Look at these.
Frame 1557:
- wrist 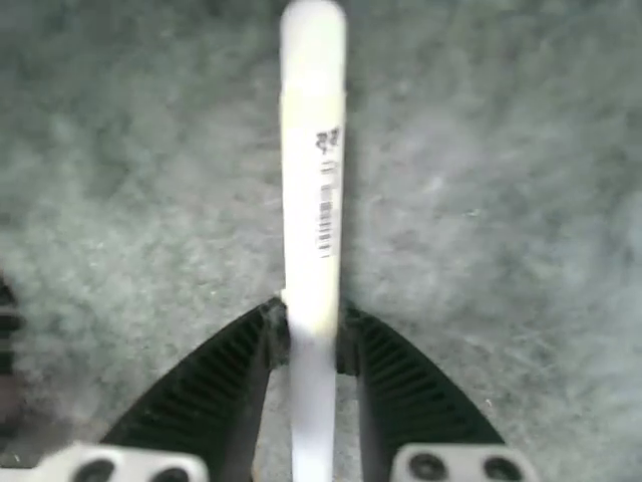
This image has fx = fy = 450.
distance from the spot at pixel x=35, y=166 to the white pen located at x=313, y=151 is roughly 6.2 centimetres
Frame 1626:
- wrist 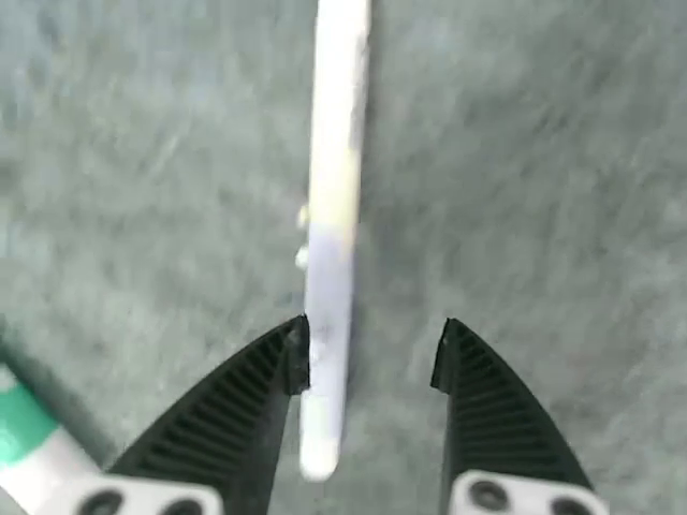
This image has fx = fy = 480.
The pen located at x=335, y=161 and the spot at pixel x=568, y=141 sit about 6.2 centimetres from each other.
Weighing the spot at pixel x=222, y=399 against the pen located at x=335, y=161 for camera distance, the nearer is the spot at pixel x=222, y=399.
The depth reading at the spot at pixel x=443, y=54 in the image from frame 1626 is 12.1 centimetres.
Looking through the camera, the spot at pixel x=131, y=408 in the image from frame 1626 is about 14.6 centimetres away.
